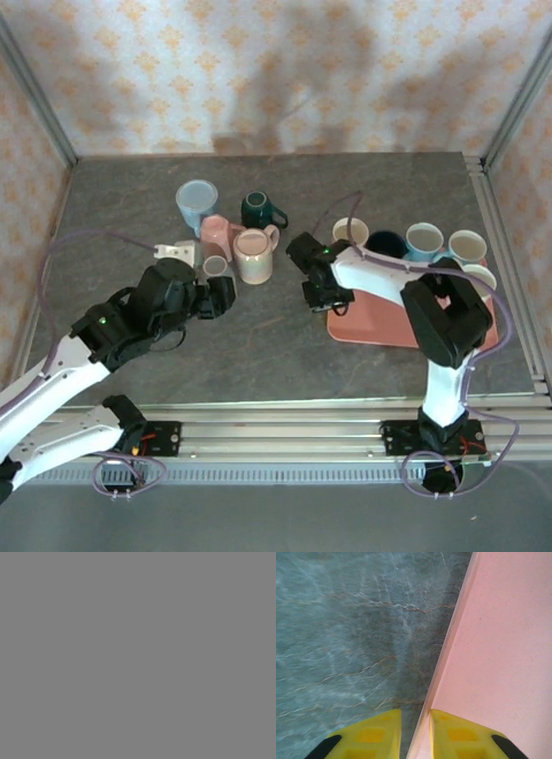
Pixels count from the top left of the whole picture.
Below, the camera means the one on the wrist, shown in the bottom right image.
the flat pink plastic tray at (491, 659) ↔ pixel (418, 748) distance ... 2.8in
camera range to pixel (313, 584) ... 3.1in
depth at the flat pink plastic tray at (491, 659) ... 3.8in
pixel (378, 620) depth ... 3.4in
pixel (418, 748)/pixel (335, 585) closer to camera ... pixel (335, 585)
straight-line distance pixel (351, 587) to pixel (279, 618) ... 1.5in
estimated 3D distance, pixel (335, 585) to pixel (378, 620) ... 1.0in
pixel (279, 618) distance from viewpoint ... 3.2in
